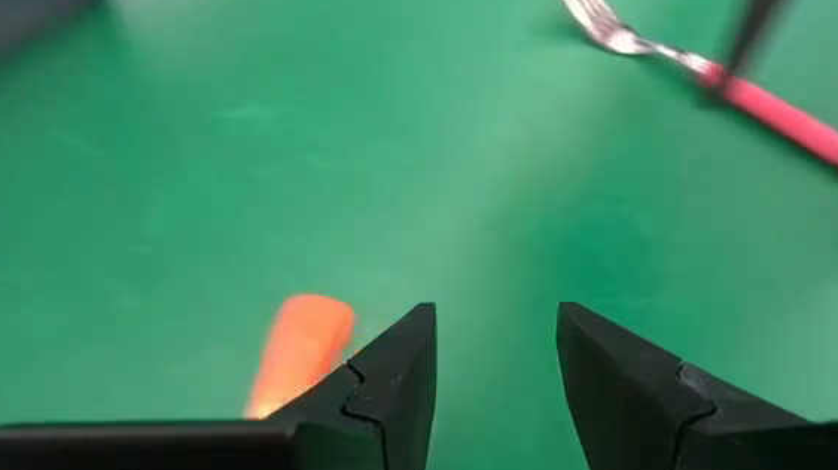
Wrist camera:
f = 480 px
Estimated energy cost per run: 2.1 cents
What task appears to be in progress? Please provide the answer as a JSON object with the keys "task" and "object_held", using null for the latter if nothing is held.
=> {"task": "moving an open gripper over a tabletop, possibly to pick up an item", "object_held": null}
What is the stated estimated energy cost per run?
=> 2.1 cents
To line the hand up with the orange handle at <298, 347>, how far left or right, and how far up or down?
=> left 6.0 centimeters; down 2.8 centimeters
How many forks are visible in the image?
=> There is one fork visible.
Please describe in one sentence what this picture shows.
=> A black two-fingered gripper is positioned over a green surface on which lie a fork with a pinkish-red handle and an orange object, with dark, blurry shapes near the upper edge.
